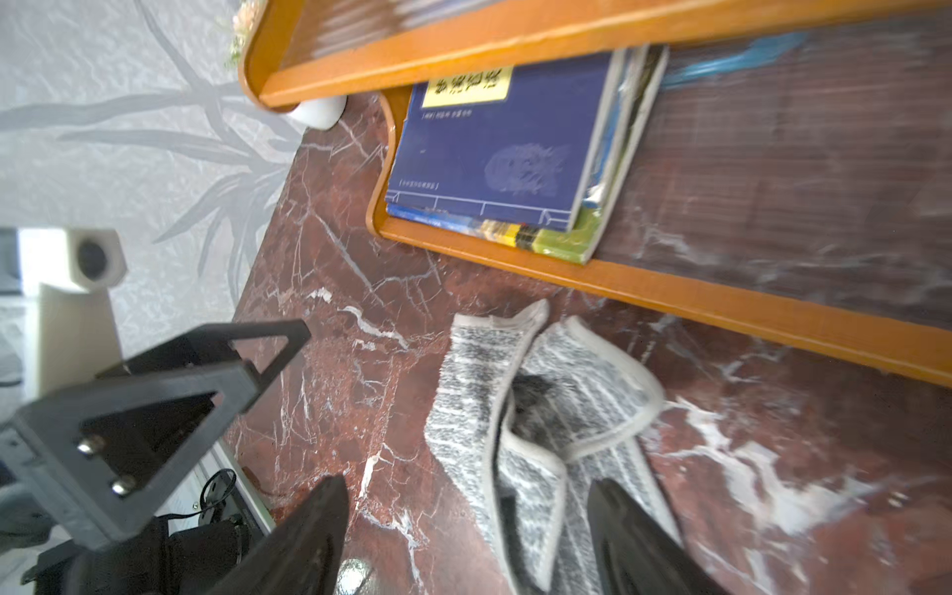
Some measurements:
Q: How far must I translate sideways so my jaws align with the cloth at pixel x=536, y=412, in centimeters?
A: 4.5 to the right
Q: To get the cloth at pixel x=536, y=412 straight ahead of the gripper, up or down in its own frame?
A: down
